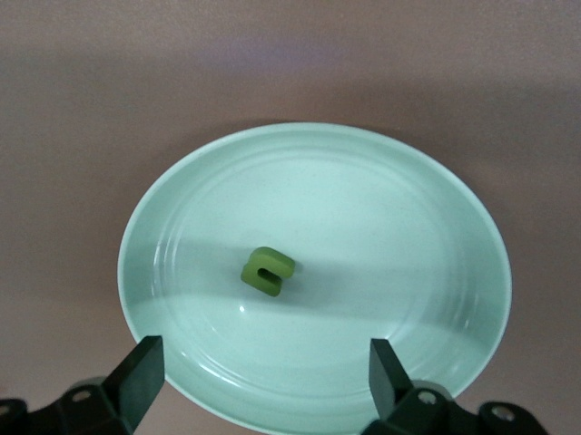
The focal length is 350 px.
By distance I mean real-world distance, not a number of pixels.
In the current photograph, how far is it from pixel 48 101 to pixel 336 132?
142 mm

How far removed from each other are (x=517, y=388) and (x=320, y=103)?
8.57 inches

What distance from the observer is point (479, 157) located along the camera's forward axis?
165mm

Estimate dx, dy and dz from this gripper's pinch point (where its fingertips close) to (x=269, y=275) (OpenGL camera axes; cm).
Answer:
(-0.2, 2.9, -3.1)

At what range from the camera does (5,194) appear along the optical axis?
0.641ft

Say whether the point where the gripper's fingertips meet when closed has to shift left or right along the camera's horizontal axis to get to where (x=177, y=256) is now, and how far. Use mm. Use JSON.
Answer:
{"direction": "left", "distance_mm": 53}

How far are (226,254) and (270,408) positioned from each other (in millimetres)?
111

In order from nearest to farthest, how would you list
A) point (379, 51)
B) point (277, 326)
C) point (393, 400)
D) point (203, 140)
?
point (393, 400), point (379, 51), point (203, 140), point (277, 326)

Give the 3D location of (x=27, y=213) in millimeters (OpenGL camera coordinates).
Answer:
(-152, 3, -200)

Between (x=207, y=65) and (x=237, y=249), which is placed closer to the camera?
(x=207, y=65)

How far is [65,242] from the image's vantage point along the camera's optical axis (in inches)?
8.11

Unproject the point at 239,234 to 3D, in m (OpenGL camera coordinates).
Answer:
(-0.029, -0.008, -0.189)

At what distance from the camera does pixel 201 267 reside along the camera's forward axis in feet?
0.66

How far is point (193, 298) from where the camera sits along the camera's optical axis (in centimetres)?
20.8

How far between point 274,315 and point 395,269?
76mm

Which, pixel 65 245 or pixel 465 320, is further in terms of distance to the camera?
pixel 65 245

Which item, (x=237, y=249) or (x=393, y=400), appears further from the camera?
(x=237, y=249)

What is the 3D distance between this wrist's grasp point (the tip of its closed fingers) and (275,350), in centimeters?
6.3

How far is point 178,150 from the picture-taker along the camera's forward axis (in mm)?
176

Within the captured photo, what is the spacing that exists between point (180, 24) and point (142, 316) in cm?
15.1

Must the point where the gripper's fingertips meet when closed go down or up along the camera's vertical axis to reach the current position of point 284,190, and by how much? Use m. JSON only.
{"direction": "up", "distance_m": 0.074}

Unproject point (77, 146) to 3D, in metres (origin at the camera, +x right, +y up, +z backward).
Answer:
(-0.111, 0.038, -0.180)

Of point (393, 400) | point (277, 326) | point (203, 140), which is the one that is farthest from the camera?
point (277, 326)

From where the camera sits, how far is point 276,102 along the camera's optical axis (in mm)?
163

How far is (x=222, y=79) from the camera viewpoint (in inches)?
6.30

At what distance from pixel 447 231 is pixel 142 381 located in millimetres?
148

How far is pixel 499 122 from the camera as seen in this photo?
0.16 meters
